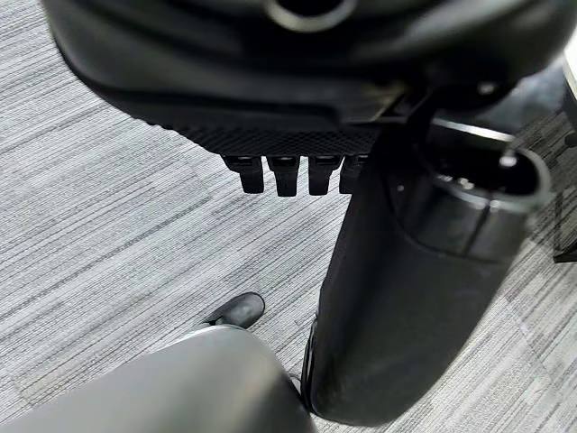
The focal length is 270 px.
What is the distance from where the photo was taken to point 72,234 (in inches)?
22.29

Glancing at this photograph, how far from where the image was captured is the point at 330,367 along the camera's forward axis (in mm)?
81

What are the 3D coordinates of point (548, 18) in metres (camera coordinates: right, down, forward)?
(0.036, -0.031, 0.039)

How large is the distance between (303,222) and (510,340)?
63.6cm

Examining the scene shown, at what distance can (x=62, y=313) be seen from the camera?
0.540 metres

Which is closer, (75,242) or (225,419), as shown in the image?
(225,419)

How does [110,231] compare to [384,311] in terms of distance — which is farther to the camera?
[110,231]

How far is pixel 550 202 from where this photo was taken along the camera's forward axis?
2.753 feet

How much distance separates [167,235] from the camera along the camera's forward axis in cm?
60.5

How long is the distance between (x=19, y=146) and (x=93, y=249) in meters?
0.271

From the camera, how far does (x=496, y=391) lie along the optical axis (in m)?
0.696

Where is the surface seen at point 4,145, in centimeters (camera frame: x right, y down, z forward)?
(-62.7, -17.4, 56.2)

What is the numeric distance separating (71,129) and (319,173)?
724 mm

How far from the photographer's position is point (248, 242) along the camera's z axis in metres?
0.634

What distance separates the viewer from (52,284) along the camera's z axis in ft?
1.785

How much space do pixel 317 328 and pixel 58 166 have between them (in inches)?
29.25

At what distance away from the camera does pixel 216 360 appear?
0.414 ft

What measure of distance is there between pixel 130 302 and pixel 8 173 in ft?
1.205

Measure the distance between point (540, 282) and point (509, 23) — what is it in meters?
1.005

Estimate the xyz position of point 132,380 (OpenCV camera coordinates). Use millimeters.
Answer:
(-71, 63, 114)

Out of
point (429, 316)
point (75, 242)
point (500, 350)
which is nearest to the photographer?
point (429, 316)

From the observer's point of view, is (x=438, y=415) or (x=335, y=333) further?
(x=438, y=415)

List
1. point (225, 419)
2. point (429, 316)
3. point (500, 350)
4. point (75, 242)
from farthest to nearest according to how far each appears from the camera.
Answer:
point (500, 350) → point (75, 242) → point (225, 419) → point (429, 316)
